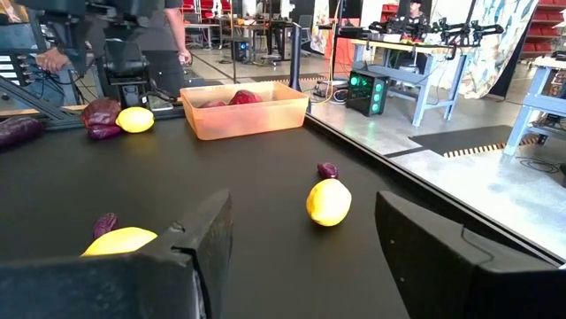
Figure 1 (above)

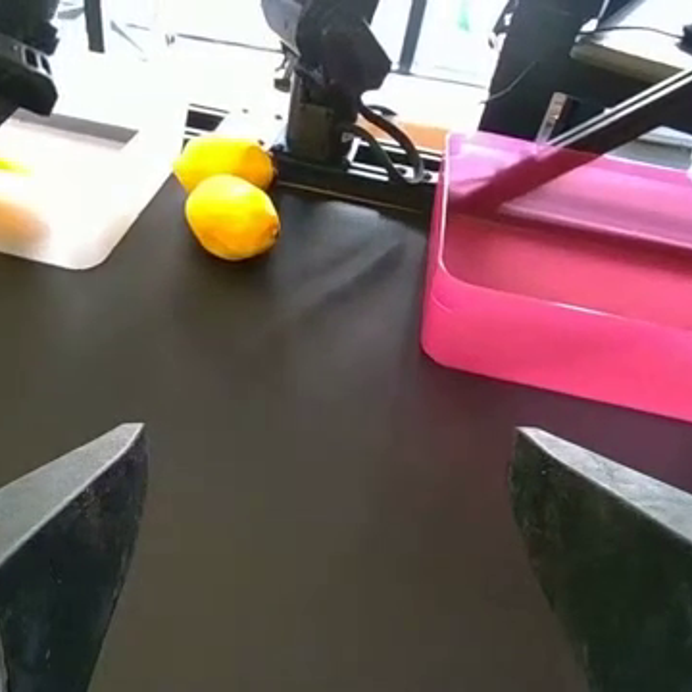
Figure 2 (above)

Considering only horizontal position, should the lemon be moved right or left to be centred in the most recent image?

right

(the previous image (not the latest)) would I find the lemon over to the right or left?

left

